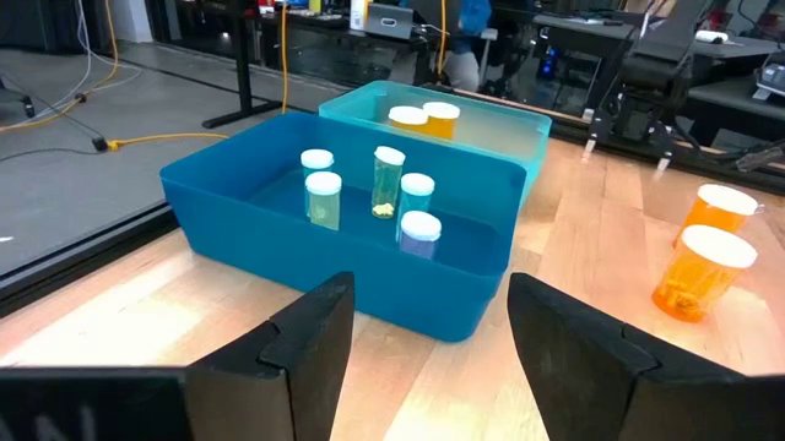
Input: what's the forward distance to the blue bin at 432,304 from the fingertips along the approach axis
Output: 12.4 centimeters.
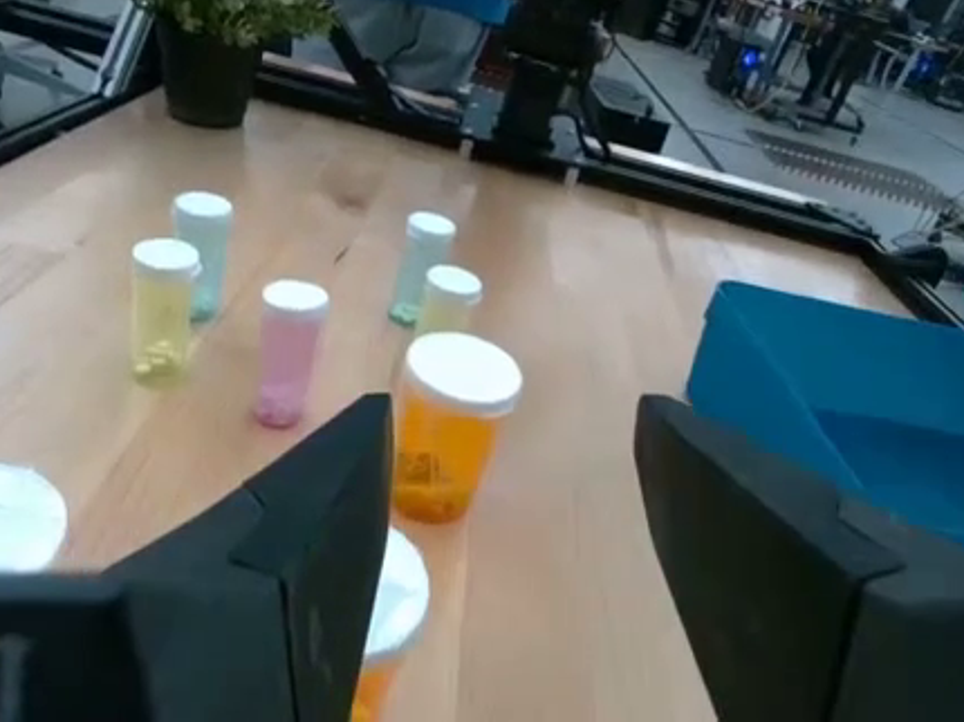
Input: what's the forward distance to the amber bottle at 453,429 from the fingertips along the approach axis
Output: 14.3 centimeters.
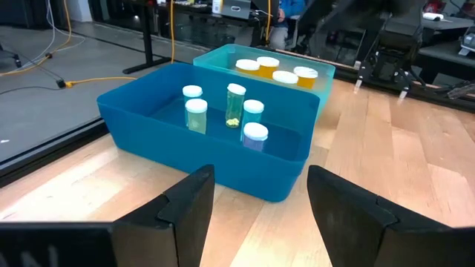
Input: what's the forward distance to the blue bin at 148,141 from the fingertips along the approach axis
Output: 17.0 centimeters.
